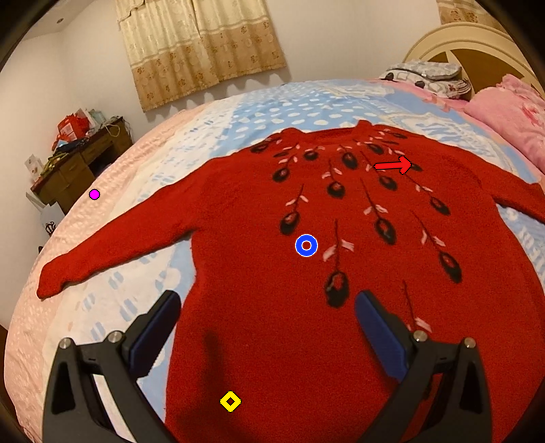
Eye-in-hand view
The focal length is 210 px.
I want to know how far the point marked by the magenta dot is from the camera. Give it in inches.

15.9 inches.

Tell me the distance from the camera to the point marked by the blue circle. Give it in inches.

6.7 inches.

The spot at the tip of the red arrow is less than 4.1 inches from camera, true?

No.

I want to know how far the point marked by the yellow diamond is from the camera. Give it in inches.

3.7 inches.

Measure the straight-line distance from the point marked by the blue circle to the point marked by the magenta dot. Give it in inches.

21.7 inches.

